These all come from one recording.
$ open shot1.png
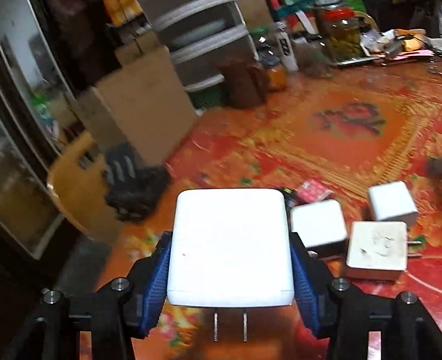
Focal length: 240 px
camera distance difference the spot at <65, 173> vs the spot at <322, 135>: 16.5 centimetres
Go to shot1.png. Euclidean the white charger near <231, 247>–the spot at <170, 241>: 2.9 centimetres
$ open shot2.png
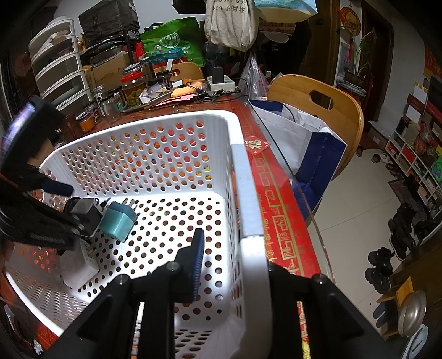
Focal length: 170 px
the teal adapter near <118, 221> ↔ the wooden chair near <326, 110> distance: 60.3 centimetres
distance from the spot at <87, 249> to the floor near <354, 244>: 139.4 centimetres
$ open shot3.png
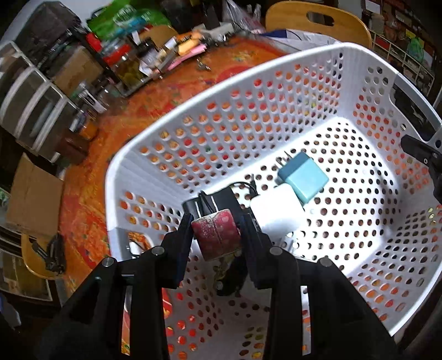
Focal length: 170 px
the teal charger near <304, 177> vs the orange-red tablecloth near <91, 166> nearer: The teal charger
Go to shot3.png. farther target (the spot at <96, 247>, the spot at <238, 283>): The spot at <96, 247>
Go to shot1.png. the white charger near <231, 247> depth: 10.0 centimetres
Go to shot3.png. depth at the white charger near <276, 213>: 15.7 centimetres
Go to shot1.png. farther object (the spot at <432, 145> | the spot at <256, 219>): The spot at <432, 145>
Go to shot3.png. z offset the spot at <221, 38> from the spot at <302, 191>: 27.0 centimetres
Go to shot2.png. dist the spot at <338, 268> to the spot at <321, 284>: 112.5 centimetres
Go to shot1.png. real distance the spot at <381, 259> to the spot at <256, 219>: 12.7 centimetres
